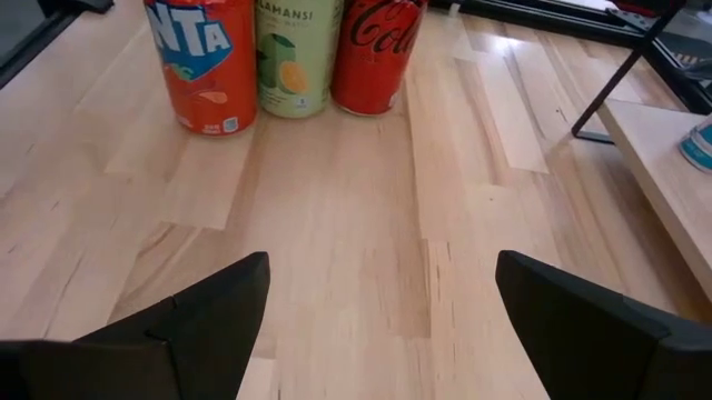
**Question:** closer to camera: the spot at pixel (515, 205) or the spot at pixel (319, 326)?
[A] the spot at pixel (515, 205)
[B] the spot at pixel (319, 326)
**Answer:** B

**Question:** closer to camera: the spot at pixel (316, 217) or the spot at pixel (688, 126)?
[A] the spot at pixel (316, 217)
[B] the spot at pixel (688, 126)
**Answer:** A

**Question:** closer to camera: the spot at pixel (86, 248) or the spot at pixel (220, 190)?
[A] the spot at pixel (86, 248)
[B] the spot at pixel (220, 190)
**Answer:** A

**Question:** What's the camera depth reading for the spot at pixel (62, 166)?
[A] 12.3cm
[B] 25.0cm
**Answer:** B

